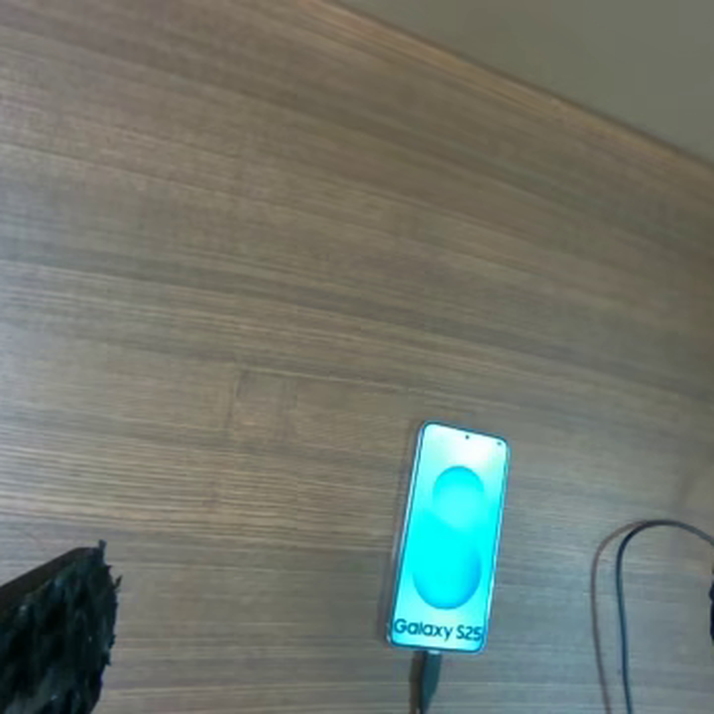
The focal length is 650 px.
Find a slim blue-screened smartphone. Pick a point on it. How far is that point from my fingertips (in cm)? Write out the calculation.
Where the fingertips would meet: pixel (419, 586), depth ≈ 9.5 cm
Slim blue-screened smartphone: pixel (439, 613), depth ≈ 42.2 cm
Ahead = object depth - fingertip depth = 42.2 - 9.5 = 32.7 cm
Right of the fingertips ≈ 1.0 cm
Down from the fingertips ≈ 13.4 cm
Total distance = √(ahead² + right² + down²) = √(32.7² + 1.0² + 13.4²) = 35.4 cm
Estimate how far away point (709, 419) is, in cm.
56.9
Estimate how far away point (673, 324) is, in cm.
57.1
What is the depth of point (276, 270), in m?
0.423
